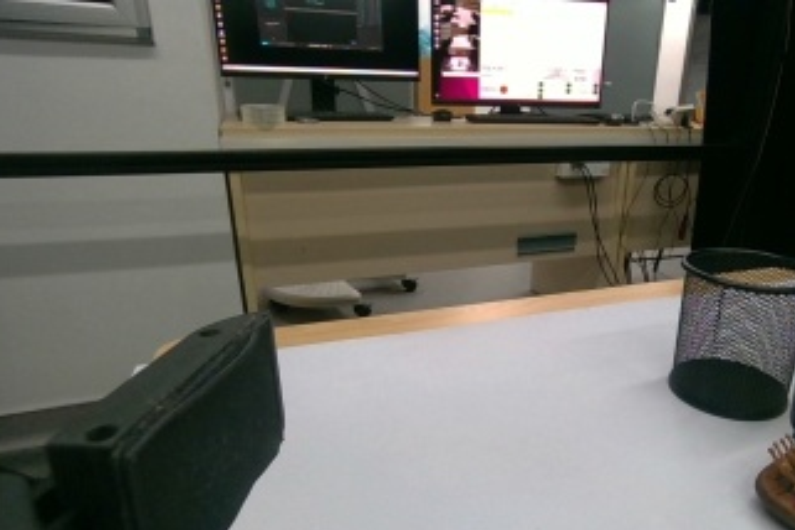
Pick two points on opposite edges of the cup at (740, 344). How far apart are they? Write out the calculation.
Actual size ≈ 12.5 cm
Edge pixels: (728, 418), (756, 251)
Size in the image = sqrt((756 - 728)^2 + (418 - 251)^2) = 169 px
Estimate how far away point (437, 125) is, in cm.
163.0
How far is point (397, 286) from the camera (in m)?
2.384
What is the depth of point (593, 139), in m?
1.611
